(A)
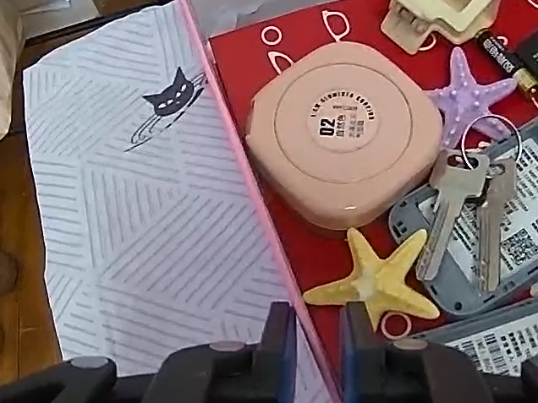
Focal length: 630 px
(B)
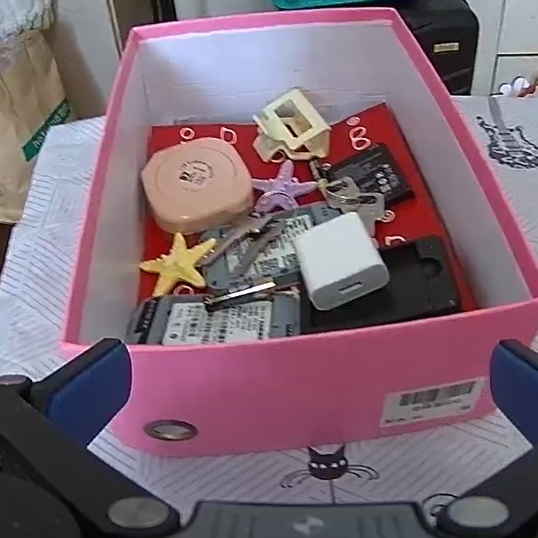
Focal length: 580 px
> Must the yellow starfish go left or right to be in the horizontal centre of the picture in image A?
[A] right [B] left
B
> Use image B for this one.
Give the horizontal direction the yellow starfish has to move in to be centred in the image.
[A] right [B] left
A
